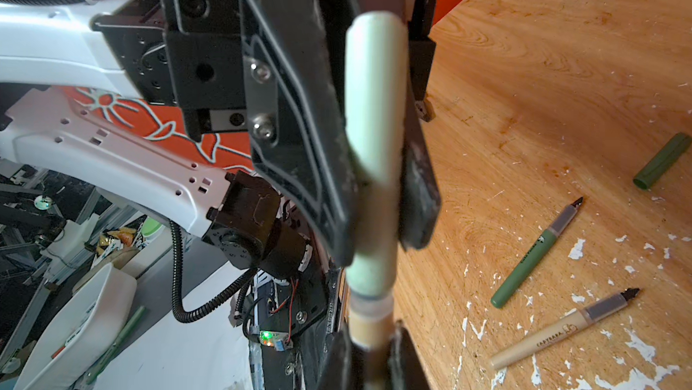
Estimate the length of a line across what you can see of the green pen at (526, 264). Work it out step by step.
Physical size ≈ 12.3 cm
Edges: (494, 306), (580, 197)
Size in the image = √((580 - 494)² + (306 - 197)²) = 139 px
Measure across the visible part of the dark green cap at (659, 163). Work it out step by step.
Physical size ≈ 5.9 cm
Edges: (638, 186), (687, 135)
Size in the image = √((687 - 638)² + (186 - 135)²) = 71 px
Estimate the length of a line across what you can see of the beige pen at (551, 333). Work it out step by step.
Physical size ≈ 12.3 cm
Edges: (492, 365), (639, 288)
Size in the image = √((639 - 492)² + (365 - 288)²) = 166 px
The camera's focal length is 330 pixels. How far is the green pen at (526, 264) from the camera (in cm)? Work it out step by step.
Depth = focal length × physical size / size in the image = 330 × 12.3 / 139 = 29.2 cm
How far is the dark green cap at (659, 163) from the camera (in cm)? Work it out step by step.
Depth = focal length × physical size / size in the image = 330 × 5.9 / 71 = 27.4 cm
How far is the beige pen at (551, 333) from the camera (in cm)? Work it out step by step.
Depth = focal length × physical size / size in the image = 330 × 12.3 / 166 = 24.5 cm
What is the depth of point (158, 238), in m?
0.73
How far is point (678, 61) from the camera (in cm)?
34.0
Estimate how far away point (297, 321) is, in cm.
40.5
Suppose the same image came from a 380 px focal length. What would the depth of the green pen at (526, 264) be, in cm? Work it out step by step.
Depth = focal length × physical size / size in the image = 380 × 12.3 / 139 = 33.6 cm
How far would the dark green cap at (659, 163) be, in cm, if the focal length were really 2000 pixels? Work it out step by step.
Depth = focal length × physical size / size in the image = 2000 × 5.9 / 71 = 166.2 cm
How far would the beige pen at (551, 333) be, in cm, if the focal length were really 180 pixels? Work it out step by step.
Depth = focal length × physical size / size in the image = 180 × 12.3 / 166 = 13.3 cm
